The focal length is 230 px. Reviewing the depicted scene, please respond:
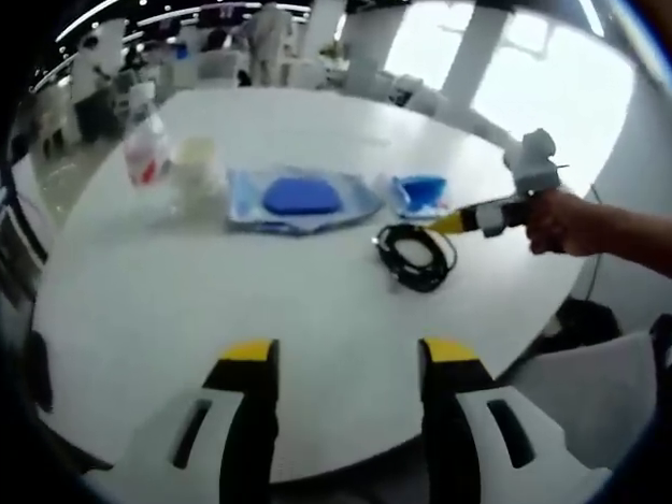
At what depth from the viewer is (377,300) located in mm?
239

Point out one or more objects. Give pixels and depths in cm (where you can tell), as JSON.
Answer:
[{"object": "black cable coil", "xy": [415, 256]}, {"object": "pale cup", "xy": [196, 167], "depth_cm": 20.1}, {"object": "blue pack", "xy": [420, 192], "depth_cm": 37.4}, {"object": "white desk", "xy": [208, 306], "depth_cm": 18.8}, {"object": "bottle", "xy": [146, 152]}]

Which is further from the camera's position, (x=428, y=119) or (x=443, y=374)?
(x=428, y=119)

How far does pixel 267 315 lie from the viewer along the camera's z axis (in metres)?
0.20

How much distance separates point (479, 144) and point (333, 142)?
1.18 metres

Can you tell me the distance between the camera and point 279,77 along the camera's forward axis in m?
2.25

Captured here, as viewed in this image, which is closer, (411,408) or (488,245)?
(411,408)

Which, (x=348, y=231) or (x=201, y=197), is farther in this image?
(x=348, y=231)

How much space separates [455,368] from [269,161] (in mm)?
395

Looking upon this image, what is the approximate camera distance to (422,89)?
5.742ft

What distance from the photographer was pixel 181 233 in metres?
0.23

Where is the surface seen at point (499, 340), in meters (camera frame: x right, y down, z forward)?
(0.218, 0.120, 0.232)

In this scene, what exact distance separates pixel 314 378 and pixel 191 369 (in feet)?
0.35

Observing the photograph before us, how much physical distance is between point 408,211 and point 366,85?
2.33 metres

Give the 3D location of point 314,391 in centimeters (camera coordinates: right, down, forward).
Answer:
(-1.9, 11.7, 16.4)

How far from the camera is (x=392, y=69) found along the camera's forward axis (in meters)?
2.96

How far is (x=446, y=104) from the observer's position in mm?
1254

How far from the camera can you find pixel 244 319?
0.627 ft
